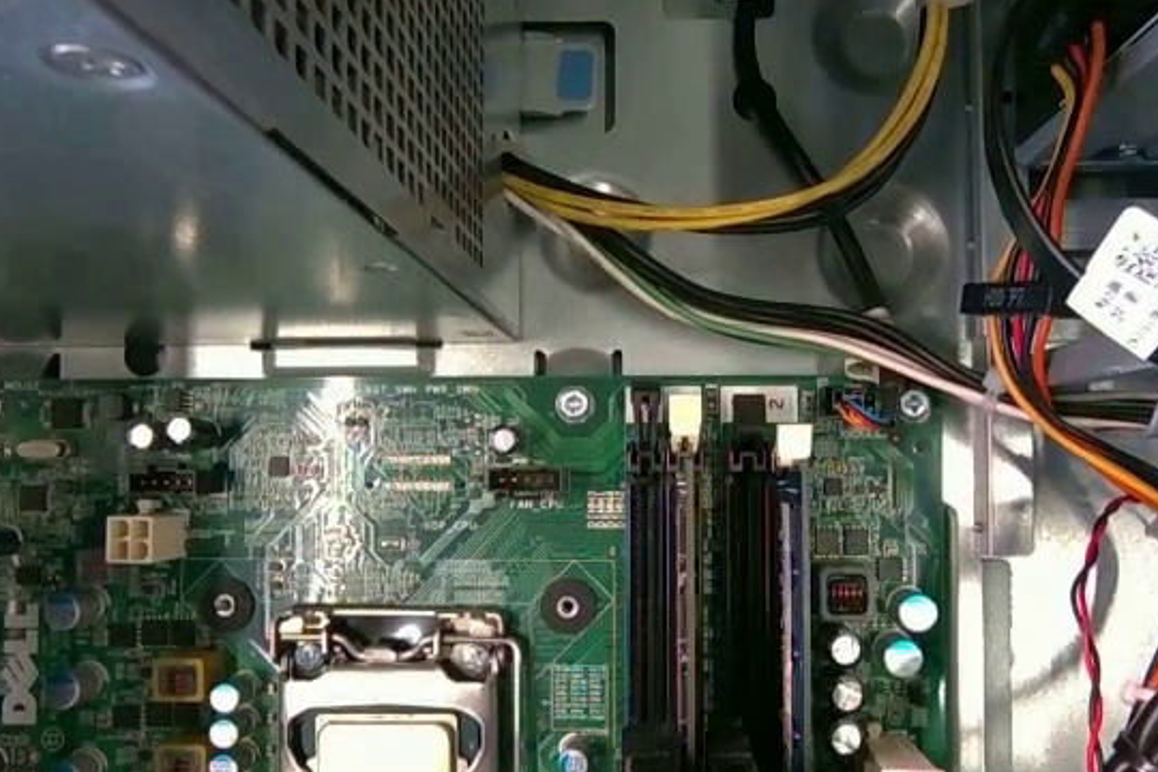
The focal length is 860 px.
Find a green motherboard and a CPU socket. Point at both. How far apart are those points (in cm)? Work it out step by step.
Green motherboard: at (146, 524), depth ≈ 17.7 cm
CPU socket: at (404, 710), depth ≈ 17.7 cm
Difference across the image ≈ 6.7 cm
Depth difference = 17.7 - 17.7 = 0.0 cm
Straight-line distance = sqrt(difference across the image^2 + depth difference^2) = sqrt(6.7^2 + 0.0^2) = 6.7 cm
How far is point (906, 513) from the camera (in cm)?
18.0
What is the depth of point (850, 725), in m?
0.168
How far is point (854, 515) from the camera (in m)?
0.180
